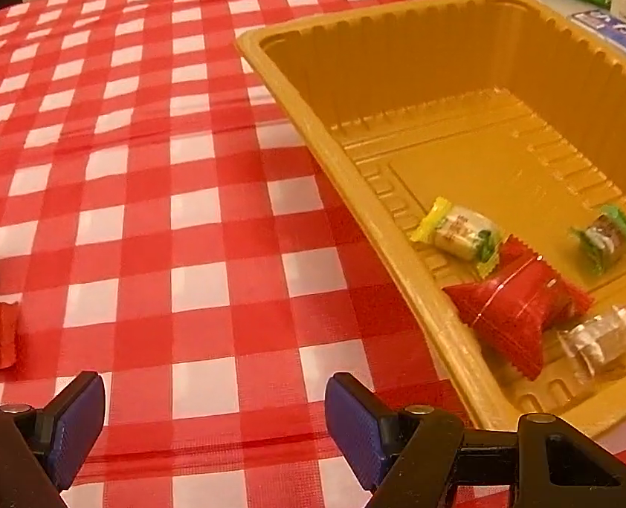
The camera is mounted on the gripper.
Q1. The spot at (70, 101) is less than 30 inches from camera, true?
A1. Yep

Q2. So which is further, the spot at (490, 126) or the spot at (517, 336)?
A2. The spot at (490, 126)

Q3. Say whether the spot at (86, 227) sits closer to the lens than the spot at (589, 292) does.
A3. Nope

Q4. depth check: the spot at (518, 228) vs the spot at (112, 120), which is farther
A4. The spot at (112, 120)

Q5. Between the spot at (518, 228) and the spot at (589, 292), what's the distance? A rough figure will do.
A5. About 2 inches

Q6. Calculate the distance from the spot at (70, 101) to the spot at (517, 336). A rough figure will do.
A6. About 14 inches

